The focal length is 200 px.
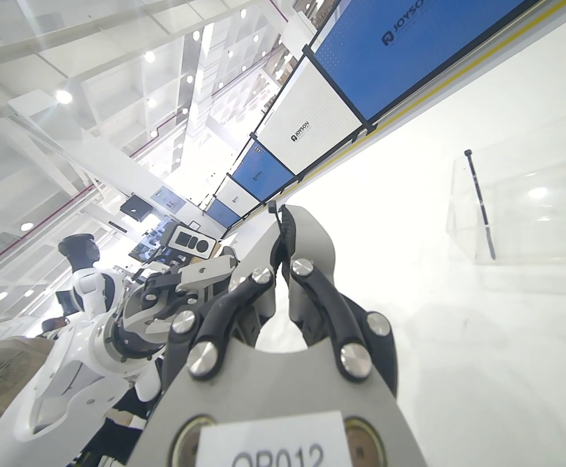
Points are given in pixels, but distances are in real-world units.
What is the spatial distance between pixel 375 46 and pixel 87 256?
2663 mm

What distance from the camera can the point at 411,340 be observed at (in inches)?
6.38

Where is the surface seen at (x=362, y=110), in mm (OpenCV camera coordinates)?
(733, -1175, 2120)

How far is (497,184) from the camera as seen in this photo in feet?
0.608

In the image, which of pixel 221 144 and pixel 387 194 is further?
pixel 221 144

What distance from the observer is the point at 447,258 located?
0.180m

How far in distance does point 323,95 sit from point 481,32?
50.78 inches

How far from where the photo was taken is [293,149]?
289.1cm

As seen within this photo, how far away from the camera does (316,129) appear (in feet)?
8.313

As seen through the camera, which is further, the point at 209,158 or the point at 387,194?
the point at 209,158

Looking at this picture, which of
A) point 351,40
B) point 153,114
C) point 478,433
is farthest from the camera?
point 153,114

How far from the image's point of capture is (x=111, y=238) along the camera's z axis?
4.051 meters

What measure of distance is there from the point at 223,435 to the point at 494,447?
0.485 ft

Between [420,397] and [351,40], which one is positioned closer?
[420,397]

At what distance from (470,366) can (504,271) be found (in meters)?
0.071

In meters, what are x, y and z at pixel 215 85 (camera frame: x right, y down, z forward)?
(-1.920, -3.228, 4.725)

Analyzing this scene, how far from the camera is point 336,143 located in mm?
2597

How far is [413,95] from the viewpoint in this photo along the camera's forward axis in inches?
75.25

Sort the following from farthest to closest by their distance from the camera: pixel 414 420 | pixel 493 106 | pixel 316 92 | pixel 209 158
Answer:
pixel 209 158
pixel 316 92
pixel 493 106
pixel 414 420

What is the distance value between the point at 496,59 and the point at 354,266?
197.8 centimetres

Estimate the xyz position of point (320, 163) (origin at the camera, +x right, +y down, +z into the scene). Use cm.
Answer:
(38.7, -84.3, 297.2)

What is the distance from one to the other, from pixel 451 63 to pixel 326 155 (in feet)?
4.928

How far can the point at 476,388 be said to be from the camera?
0.388 feet
